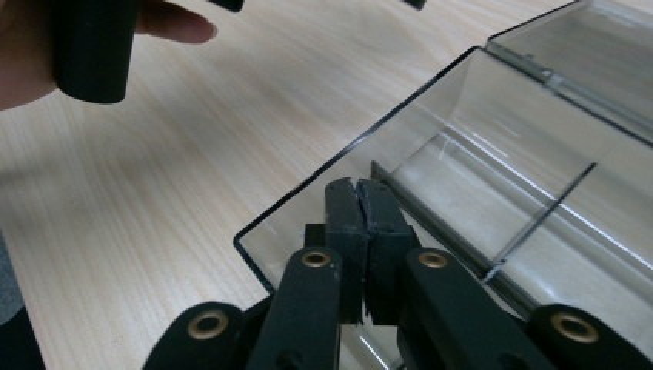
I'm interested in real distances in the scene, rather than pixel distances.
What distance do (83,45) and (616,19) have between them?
10.66 inches

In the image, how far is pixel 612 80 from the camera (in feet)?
0.567

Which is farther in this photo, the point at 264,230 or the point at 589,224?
the point at 589,224

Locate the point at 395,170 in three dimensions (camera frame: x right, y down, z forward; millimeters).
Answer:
(34, -7, 163)

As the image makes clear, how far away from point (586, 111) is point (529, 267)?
2.47 inches

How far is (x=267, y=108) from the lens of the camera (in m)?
0.193

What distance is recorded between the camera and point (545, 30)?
0.641 ft

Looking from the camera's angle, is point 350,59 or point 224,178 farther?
point 350,59

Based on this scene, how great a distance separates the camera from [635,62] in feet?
0.579

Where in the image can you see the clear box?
(495,176)

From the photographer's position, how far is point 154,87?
214mm

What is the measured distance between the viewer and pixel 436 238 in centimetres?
14.5

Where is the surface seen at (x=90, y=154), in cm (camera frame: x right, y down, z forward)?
(-13.8, -1.7, 19.4)

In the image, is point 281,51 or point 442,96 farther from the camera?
point 281,51

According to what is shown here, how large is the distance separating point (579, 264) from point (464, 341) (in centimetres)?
11.6

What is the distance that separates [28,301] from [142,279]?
2.19 inches

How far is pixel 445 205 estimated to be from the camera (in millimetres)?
151

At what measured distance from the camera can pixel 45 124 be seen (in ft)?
0.693
